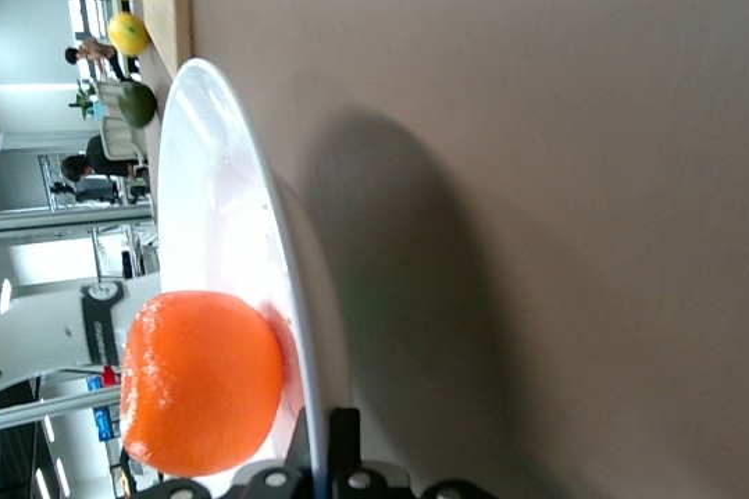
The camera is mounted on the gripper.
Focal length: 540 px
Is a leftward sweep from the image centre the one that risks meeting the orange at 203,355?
yes
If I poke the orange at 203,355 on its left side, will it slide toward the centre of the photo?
yes
